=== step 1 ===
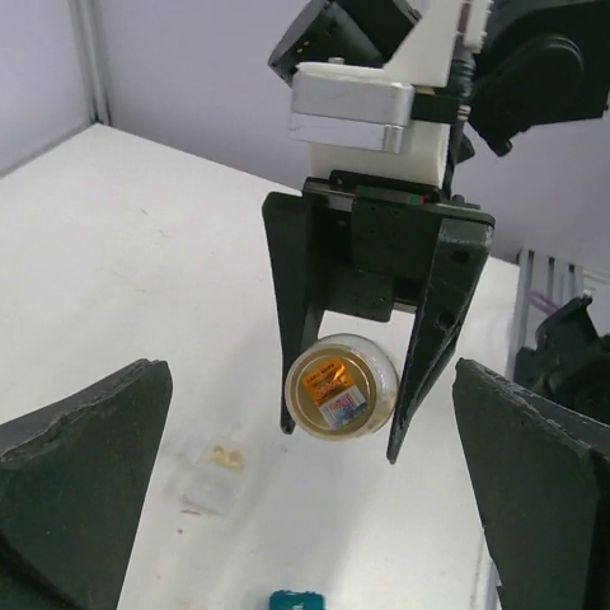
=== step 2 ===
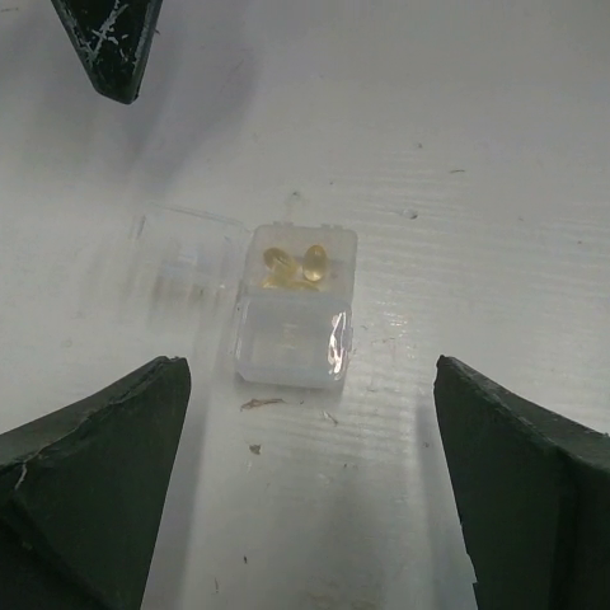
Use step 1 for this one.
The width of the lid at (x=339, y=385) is 4 centimeters.
